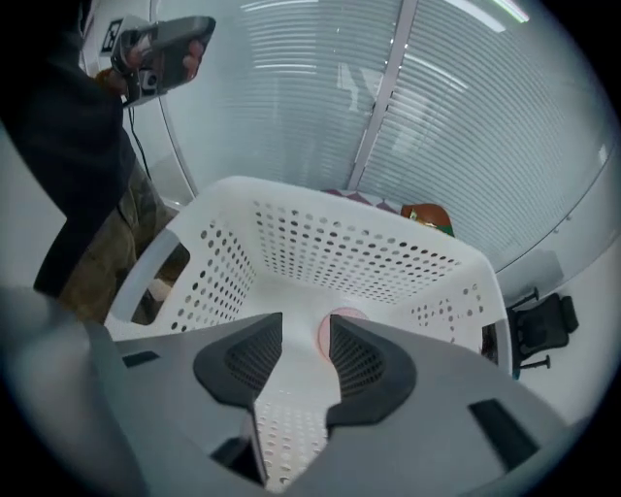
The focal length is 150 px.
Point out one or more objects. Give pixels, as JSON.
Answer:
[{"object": "white perforated basket", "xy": [340, 244]}, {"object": "cup", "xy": [324, 336]}]

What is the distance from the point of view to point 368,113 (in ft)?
1.27
